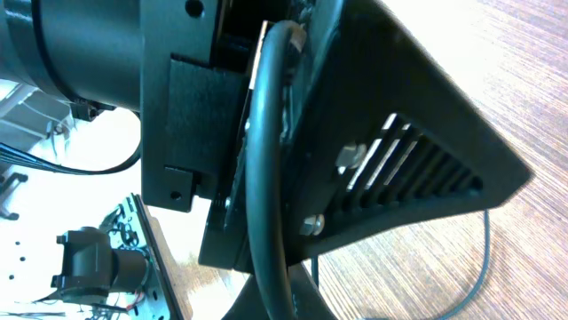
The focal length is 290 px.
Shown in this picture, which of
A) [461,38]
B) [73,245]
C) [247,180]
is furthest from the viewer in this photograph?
[461,38]

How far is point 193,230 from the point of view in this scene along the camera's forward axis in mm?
475

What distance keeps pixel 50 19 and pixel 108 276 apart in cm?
39.6

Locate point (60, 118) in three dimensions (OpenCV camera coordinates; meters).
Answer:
(-1.683, -0.312, 2.178)

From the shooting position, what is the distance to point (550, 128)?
33.2cm

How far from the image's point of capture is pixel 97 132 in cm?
199.8

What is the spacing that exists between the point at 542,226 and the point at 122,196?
0.650 metres

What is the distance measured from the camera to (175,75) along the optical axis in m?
0.055

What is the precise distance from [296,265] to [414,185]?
0.038m

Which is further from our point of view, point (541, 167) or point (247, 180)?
point (541, 167)

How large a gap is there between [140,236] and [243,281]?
0.643 ft

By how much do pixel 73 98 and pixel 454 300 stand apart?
0.380m

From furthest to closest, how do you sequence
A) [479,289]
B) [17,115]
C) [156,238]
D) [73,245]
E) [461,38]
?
[17,115] → [156,238] → [461,38] → [73,245] → [479,289]

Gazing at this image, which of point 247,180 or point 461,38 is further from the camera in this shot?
point 461,38

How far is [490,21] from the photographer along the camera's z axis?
404 mm

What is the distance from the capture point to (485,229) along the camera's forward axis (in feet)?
1.058

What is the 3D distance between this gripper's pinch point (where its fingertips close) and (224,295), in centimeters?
36.9

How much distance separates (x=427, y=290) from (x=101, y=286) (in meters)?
0.395

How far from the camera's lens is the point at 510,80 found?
0.367 meters

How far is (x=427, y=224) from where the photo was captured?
348 millimetres

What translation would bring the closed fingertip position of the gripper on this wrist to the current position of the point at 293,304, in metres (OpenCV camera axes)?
(0.003, -0.004, -0.034)

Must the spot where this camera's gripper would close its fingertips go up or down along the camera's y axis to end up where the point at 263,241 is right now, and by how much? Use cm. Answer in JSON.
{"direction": "up", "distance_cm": 2.0}

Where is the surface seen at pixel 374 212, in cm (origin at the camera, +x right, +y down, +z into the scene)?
(2.5, 1.4, 7.6)

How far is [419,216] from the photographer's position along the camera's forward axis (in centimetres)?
7.9

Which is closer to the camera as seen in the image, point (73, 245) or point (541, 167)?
point (541, 167)

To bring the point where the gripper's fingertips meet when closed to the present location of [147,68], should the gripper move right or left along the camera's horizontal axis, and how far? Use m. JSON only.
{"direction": "left", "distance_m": 0.026}

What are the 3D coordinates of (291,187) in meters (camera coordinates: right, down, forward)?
(0.002, 0.006, 0.065)
